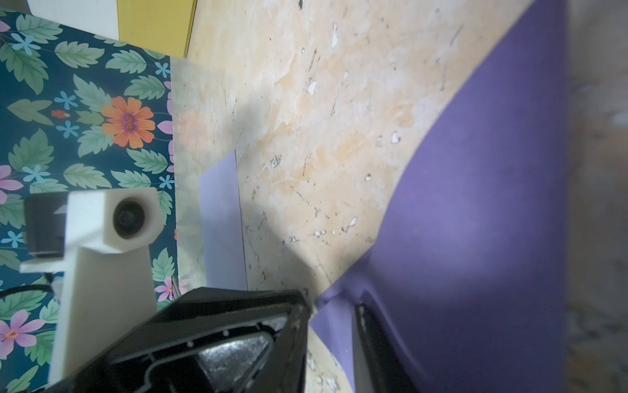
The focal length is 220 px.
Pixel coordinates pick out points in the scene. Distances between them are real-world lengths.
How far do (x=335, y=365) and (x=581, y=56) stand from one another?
0.128 metres

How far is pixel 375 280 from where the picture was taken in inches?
3.11

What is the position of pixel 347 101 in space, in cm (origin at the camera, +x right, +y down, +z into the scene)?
(1.0, -3.5, 9.2)

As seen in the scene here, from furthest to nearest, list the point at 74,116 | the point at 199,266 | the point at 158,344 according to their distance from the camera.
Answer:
1. the point at 74,116
2. the point at 199,266
3. the point at 158,344

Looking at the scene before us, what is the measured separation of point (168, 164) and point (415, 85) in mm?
626

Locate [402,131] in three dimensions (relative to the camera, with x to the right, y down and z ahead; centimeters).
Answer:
(2.7, -1.9, 7.5)

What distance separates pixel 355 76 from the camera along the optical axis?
0.292 feet

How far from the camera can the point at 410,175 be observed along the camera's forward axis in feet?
0.236

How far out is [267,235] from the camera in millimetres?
147

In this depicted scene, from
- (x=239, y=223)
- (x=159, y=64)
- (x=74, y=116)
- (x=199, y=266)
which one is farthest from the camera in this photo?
(x=159, y=64)

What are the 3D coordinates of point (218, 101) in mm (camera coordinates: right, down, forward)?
(-99, -79, 206)

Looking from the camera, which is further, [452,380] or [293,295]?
[293,295]

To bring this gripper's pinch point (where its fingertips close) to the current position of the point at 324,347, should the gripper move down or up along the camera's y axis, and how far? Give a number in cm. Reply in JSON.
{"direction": "down", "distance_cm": 2.2}

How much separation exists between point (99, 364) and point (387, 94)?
14.5cm

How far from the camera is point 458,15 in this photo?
0.203ft

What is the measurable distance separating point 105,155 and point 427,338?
0.661m

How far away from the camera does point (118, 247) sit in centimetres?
11.2

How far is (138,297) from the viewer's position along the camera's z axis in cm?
13.1

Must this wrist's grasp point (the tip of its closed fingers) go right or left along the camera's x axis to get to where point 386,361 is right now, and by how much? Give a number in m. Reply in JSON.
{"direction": "right", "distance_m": 0.018}

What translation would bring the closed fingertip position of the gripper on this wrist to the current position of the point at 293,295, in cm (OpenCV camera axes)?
(-1.7, 0.0, 2.0)

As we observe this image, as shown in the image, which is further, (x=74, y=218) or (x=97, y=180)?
(x=97, y=180)

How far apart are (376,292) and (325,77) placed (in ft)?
0.288

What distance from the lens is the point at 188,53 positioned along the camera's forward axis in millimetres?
279

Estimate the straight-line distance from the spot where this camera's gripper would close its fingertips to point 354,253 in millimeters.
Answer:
29

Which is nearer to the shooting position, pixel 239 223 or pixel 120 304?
pixel 120 304

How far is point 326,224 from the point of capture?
0.104 m

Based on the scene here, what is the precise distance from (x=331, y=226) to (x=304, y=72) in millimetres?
74
